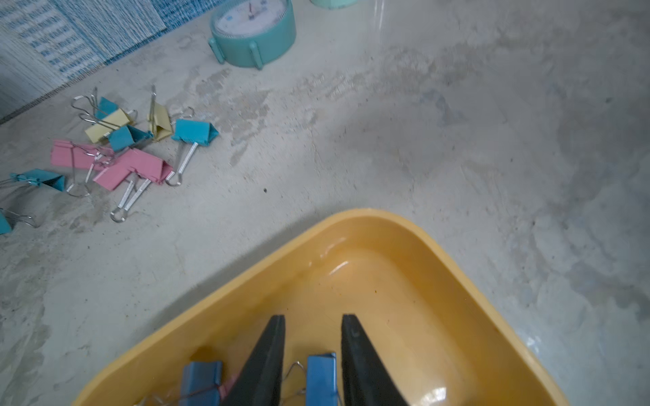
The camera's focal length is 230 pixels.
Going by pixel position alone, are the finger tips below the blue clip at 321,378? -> No
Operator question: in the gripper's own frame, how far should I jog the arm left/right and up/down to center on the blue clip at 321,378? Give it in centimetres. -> 0.4 right and 6.7 down
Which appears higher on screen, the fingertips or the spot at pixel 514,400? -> The fingertips
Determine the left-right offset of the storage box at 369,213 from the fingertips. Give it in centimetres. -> 3.3 right
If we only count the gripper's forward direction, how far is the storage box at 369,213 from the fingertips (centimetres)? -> 5.7
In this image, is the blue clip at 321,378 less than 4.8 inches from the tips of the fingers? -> Yes
